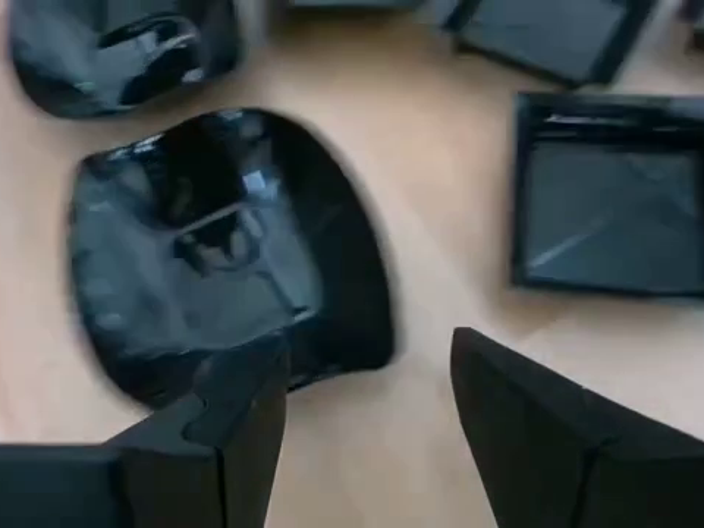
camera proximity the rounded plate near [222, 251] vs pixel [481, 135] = The rounded plate near [222, 251]
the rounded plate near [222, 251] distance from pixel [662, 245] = 5 inches
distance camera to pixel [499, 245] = 6 inches
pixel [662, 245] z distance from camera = 5 inches
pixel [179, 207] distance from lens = 5 inches
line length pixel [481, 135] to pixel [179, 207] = 4 inches
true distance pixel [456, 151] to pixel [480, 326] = 2 inches
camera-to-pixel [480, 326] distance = 5 inches
